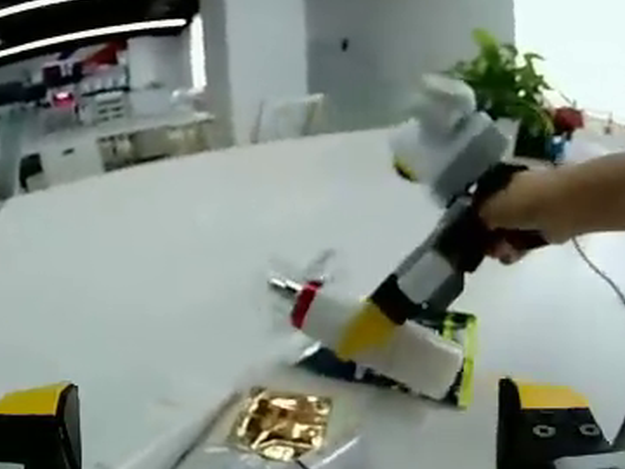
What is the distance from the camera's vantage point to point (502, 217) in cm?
19.7

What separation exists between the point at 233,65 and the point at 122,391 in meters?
2.55

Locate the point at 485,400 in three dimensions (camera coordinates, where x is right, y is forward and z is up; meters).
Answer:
(0.137, 0.244, -0.128)

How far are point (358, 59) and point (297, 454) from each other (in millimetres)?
3078

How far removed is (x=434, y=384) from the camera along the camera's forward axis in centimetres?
23.5

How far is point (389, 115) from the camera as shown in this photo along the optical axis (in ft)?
9.18

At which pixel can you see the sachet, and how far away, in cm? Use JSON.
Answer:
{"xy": [457, 350], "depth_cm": 23.5}

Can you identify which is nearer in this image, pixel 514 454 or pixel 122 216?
pixel 514 454

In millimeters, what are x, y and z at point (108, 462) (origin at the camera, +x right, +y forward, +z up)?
(-120, 166, -141)

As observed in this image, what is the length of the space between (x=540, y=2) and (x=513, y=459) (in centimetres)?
258.2

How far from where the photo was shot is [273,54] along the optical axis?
2.51 m

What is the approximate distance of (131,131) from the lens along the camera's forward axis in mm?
1990

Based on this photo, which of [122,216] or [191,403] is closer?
[191,403]

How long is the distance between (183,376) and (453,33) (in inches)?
103.12

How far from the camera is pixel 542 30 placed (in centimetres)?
171.0

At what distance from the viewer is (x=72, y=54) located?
372.7 cm

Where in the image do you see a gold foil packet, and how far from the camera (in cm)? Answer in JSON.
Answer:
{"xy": [282, 422], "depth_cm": 23.6}

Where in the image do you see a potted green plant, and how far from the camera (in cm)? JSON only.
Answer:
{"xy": [506, 80], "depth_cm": 85.4}

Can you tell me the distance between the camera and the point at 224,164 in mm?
928

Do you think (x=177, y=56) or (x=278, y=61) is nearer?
(x=278, y=61)
